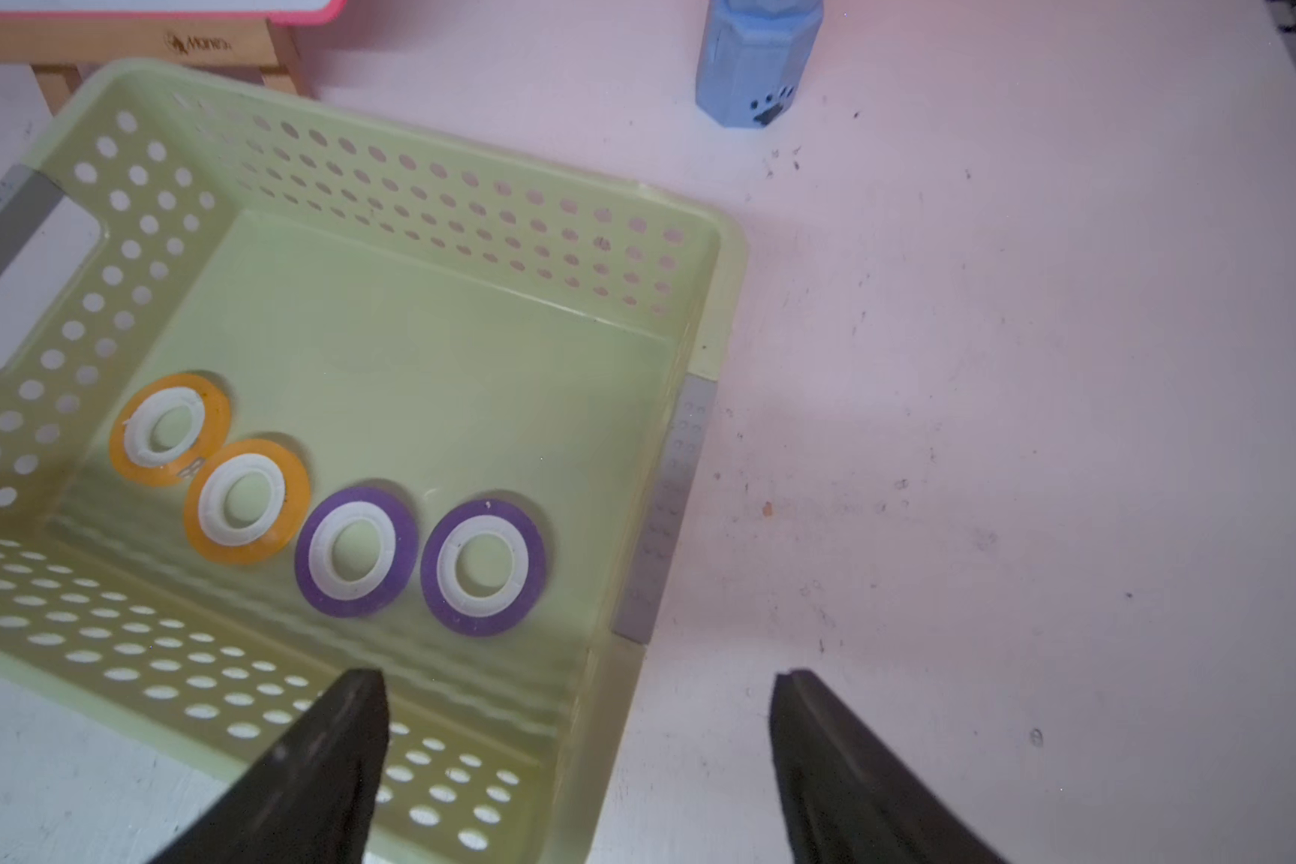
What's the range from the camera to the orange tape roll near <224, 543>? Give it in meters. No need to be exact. 0.23 m
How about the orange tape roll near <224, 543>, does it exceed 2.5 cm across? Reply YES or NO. YES
